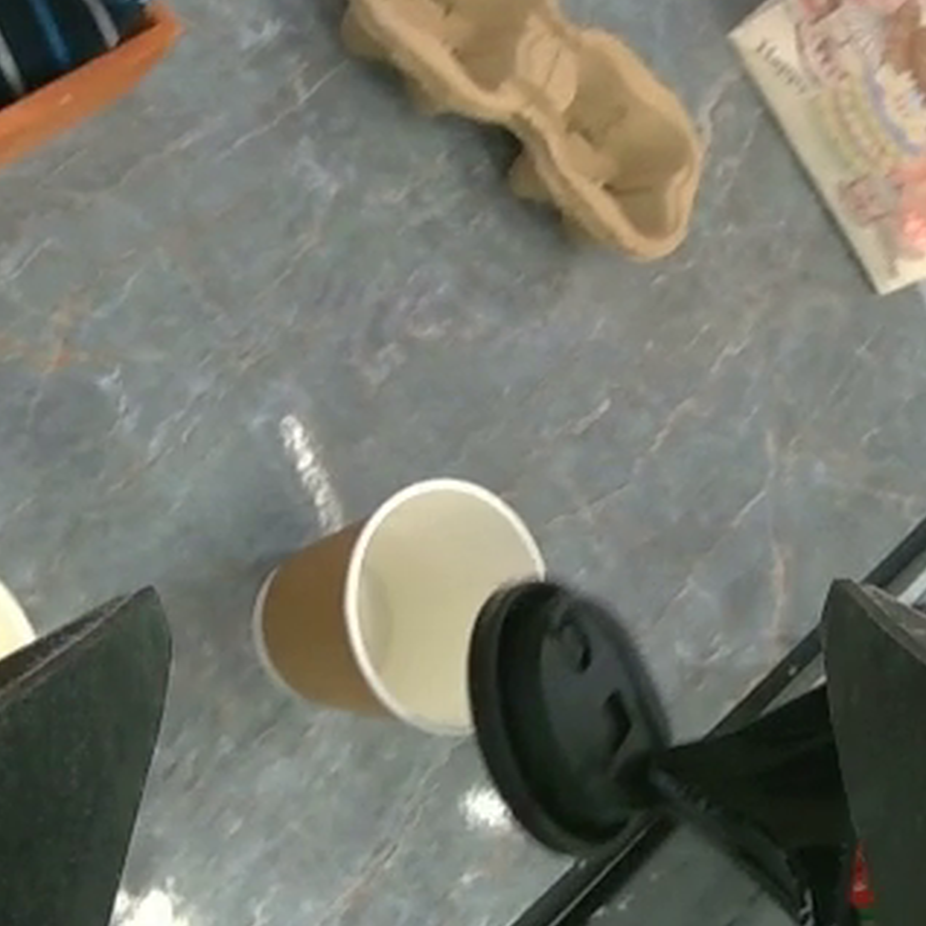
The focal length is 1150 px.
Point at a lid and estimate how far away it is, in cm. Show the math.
Position in the image: (563, 697)
Edges: (523, 583), (609, 843)
Apparent size = sqrt((609 - 523)**2 + (843 - 583)**2) = 274 px
Physical size ~ 8.5 cm
Depth = focal length * physical size / apparent size = 1150 * 8.5 / 274 = 35.7 cm
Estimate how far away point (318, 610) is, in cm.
39.0
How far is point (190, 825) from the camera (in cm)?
41.7
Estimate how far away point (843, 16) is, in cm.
68.5
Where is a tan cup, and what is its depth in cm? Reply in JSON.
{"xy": [388, 633], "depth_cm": 45.9}
